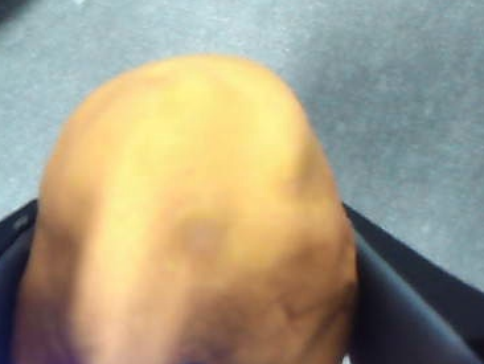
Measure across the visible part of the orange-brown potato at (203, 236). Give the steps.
True span ≈ 5.5 cm
Edges: (35, 236), (352, 236)
Span in pixels = 352 - 35 = 317 px
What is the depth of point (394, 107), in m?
0.262
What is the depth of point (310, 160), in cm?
9.8
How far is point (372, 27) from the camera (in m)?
0.269
